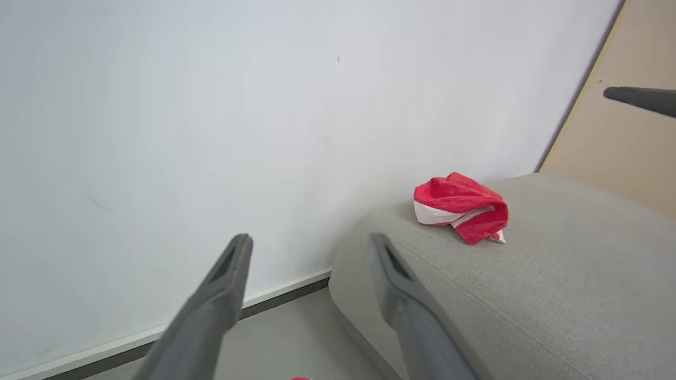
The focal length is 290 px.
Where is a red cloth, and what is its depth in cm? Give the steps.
Position in the image: (455, 194)
Edges: (432, 178), (498, 231)
Size in pixels = √((498 − 432)² + (231 − 178)²) = 85 px
Actual size ≈ 17.0 cm
Depth = focal length × actual size ÷ size in pixels = 290 × 17.0 ÷ 85 = 58.0 cm
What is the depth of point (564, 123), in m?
1.248
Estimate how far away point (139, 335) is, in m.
0.588
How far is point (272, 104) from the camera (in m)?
0.514
